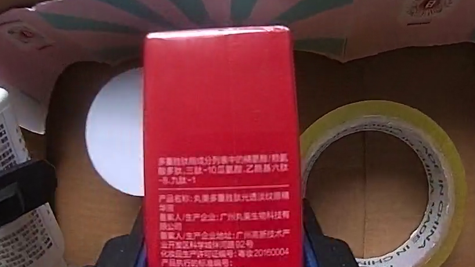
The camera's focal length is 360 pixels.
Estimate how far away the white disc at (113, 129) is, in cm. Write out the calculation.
Real size ≈ 6.0 cm
Opposite edges: (113, 76), (113, 188)
Size in the image = 188 - 76 = 112 px
Distance = focal length * real size / size in the image = 360 * 6.0 / 112 = 19.3 cm
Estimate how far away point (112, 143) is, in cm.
18.3
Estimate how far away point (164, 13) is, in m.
0.166
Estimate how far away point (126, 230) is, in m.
0.219
